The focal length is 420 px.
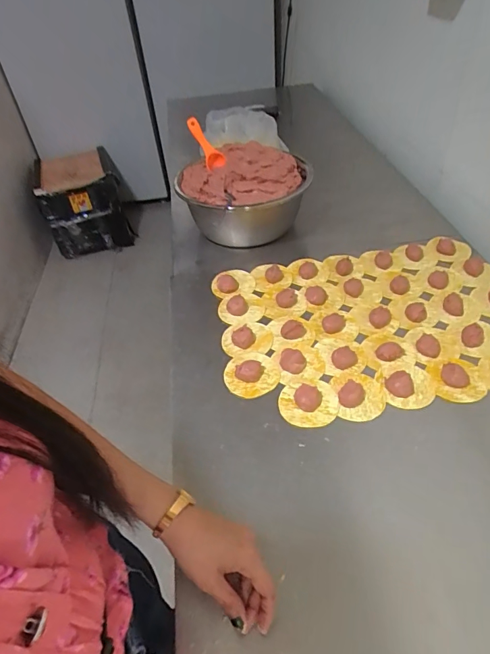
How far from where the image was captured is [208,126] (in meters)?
1.181

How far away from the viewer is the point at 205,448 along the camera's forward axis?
566 mm

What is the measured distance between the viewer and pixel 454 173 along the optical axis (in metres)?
1.112

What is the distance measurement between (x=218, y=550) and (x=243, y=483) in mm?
141

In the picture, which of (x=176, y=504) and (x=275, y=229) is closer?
(x=176, y=504)

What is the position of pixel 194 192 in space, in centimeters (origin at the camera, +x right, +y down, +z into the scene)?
(-10.4, -27.4, 86.6)

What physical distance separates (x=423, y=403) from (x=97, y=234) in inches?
81.51

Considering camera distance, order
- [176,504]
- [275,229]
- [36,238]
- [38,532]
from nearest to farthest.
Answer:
1. [38,532]
2. [176,504]
3. [275,229]
4. [36,238]

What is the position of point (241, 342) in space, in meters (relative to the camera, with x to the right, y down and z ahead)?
(-0.006, 0.026, 0.692)

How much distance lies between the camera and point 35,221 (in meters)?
2.203

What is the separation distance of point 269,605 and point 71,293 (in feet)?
7.328

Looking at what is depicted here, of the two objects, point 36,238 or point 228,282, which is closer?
point 228,282

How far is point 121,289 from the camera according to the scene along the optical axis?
236.4 centimetres

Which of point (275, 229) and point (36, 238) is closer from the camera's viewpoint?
point (275, 229)

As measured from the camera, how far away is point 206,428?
1.923ft

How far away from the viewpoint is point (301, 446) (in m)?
0.561

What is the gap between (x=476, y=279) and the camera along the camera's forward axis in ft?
2.470

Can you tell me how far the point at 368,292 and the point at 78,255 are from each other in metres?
1.956

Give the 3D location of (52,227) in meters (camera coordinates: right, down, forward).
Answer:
(-1.016, -0.527, 2.240)

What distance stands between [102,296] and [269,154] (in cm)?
169.3

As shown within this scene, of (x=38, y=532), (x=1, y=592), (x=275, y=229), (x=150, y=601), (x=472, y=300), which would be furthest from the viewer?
(x=275, y=229)

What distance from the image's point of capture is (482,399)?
0.585 metres

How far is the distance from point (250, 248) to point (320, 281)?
188 millimetres
